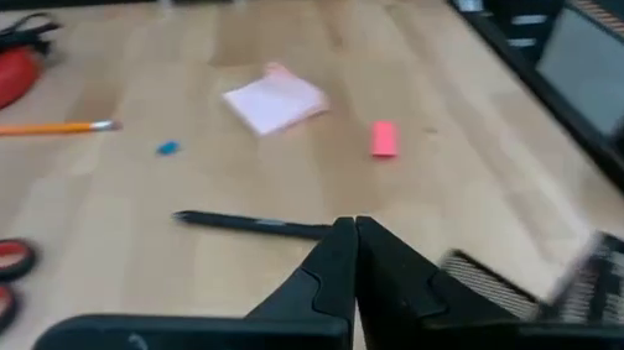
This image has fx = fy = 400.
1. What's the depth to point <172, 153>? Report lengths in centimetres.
35.2 cm
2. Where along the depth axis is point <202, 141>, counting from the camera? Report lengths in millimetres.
365 mm
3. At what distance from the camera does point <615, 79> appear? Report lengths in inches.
75.9 in
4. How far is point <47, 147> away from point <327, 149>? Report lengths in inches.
10.0 in
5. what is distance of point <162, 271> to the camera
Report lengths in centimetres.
27.0 cm
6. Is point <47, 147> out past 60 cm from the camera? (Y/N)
N
